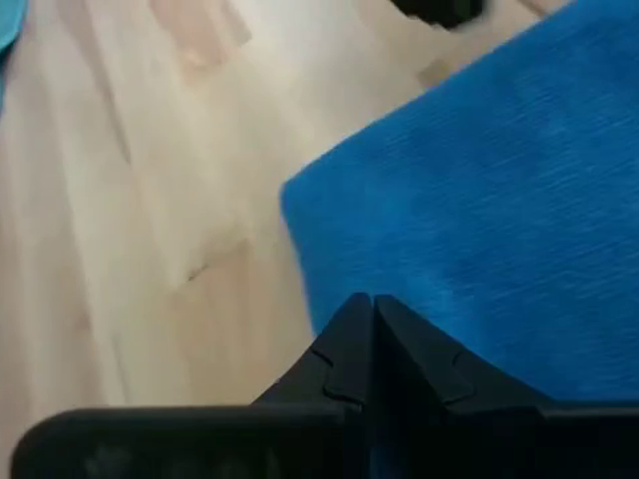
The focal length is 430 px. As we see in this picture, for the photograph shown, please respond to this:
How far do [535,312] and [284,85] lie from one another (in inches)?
5.41

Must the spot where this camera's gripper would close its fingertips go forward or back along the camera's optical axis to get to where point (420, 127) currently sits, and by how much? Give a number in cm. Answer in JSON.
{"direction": "forward", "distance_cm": 2.6}

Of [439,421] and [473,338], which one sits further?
[473,338]

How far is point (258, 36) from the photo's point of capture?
0.207 meters

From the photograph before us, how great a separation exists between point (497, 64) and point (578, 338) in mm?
81

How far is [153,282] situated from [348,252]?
100 mm

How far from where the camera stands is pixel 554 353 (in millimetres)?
105

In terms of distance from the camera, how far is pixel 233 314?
16.6cm

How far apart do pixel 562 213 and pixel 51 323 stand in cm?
22.7

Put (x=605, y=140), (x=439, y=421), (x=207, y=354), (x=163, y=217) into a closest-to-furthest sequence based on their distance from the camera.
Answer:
(x=439, y=421) < (x=605, y=140) < (x=207, y=354) < (x=163, y=217)

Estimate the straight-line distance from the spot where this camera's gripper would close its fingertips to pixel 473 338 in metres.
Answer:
0.027

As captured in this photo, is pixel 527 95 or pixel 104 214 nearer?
pixel 527 95

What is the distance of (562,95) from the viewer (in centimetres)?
11.7

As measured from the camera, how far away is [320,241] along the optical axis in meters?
0.140

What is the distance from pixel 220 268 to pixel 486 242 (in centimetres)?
10.4

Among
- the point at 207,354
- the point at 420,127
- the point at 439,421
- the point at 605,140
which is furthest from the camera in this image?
the point at 207,354

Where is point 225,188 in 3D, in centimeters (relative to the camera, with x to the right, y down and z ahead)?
(-4.0, -2.2, 18.8)

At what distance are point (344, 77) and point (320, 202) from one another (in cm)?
6.2

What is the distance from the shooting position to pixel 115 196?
223mm

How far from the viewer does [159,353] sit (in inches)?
7.02

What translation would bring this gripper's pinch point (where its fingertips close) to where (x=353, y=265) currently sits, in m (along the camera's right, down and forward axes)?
(-0.005, -0.010, 0.023)

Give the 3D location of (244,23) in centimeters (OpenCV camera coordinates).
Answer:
(-3.7, -10.7, 21.5)

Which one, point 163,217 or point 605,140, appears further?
point 163,217

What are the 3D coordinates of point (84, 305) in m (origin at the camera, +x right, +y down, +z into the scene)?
(-0.110, 0.031, 0.208)

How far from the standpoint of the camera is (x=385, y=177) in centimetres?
13.5

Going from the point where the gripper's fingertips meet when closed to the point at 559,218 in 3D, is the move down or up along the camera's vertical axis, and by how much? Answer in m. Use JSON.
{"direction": "up", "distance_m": 0.024}

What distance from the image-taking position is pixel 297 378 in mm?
64
